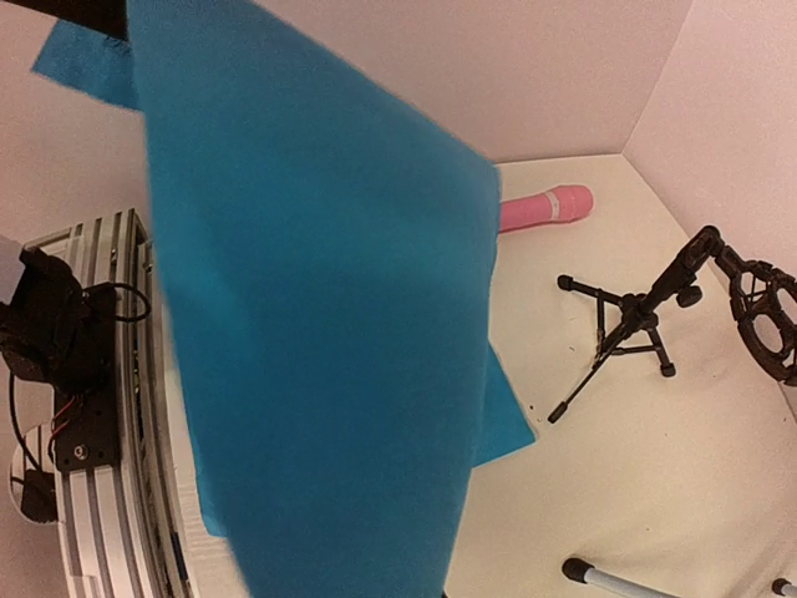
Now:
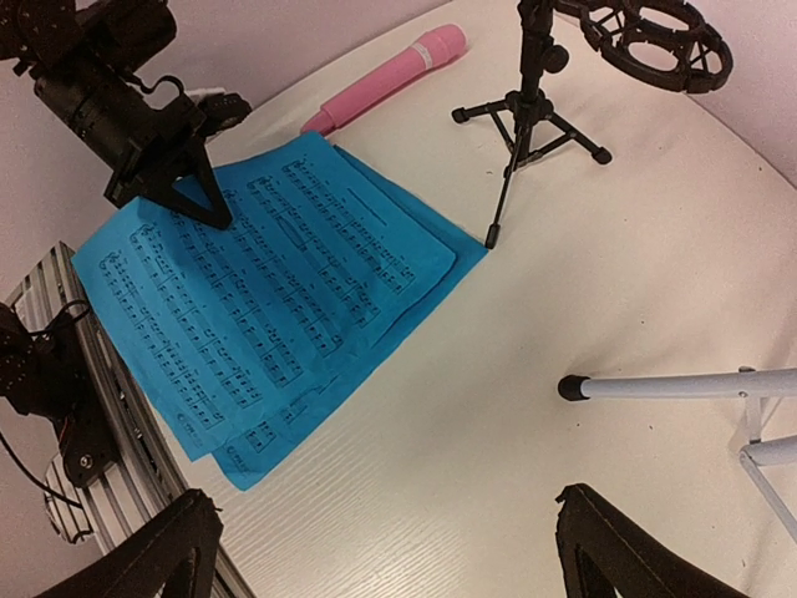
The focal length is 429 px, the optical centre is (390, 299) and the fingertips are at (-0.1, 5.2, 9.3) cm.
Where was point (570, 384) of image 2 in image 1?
[576, 567]
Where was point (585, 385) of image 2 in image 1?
[589, 573]
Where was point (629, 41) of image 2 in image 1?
[758, 312]
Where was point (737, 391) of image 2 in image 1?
out of view
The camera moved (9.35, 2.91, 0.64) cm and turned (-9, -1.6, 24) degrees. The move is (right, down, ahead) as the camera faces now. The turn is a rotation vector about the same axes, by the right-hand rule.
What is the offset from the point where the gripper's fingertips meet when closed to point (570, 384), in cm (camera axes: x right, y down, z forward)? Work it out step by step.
Same point in image 1: (576, 567)
Lens distortion: too large to triangulate
Estimated depth ≈ 30.0 cm
Right of the camera ≈ 13.6 cm
Down from the camera ≈ 6.4 cm
Offset = (right, down, depth) - fingertips = (13.6, 6.4, 30.0) - (-0.1, 5.2, 9.3) = (13.7, 1.2, 20.7) cm
Between the fingers? no
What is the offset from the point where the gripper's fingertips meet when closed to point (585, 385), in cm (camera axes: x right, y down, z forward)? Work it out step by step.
Same point in image 1: (589, 573)
Lens distortion: too large to triangulate
Estimated depth ≈ 28.1 cm
Right of the camera ≈ 14.0 cm
Down from the camera ≈ 6.2 cm
Offset = (right, down, depth) - fingertips = (14.0, 6.2, 28.1) - (-0.1, 5.2, 9.3) = (14.1, 1.0, 18.8) cm
Between the fingers? no
